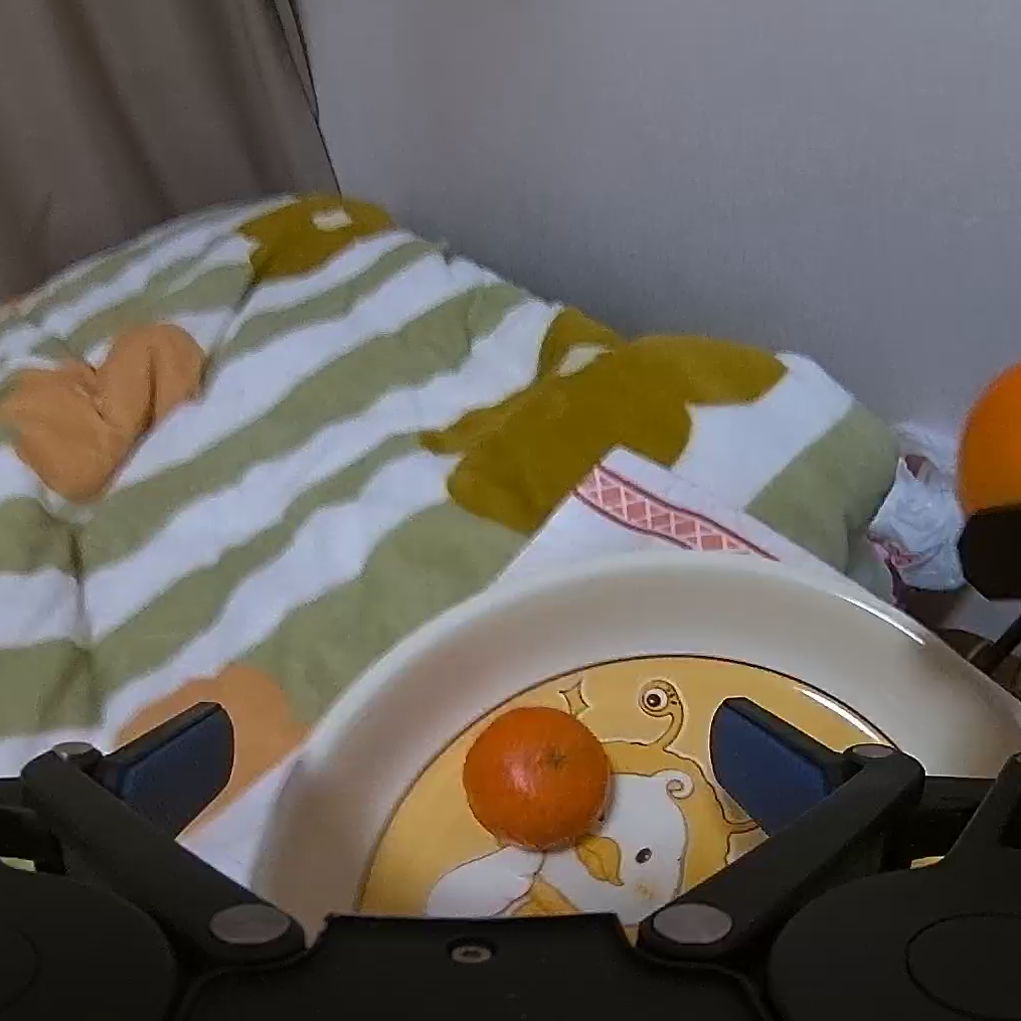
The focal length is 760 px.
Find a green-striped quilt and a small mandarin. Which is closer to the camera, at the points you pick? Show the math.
Green-striped quilt: pixel (151, 482), depth ≈ 59.5 cm
Small mandarin: pixel (538, 776), depth ≈ 17.1 cm
Depths: 17.1 < 59.5
Closer: small mandarin
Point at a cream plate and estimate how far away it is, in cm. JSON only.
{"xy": [634, 608], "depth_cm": 20.9}
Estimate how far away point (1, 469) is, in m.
0.538
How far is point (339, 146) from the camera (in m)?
1.042
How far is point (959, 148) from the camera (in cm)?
42.9
